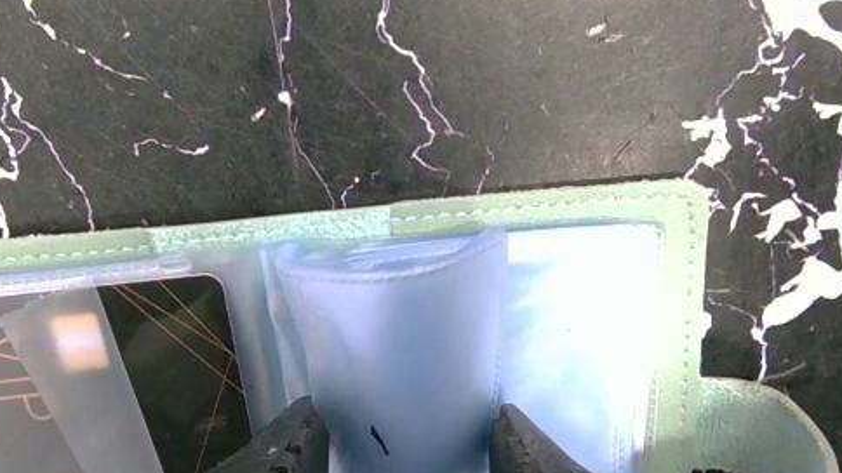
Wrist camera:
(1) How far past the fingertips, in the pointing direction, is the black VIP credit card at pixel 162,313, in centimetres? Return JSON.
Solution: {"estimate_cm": 0.9}
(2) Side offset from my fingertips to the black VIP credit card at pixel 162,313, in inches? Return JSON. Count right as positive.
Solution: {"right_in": -1.8}
